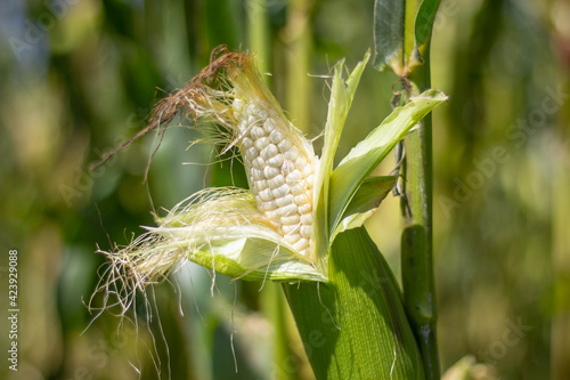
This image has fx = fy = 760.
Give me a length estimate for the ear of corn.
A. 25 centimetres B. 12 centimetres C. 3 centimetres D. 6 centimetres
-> A
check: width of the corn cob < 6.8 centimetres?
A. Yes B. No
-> A
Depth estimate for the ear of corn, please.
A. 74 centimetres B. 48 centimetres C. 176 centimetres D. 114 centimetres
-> B
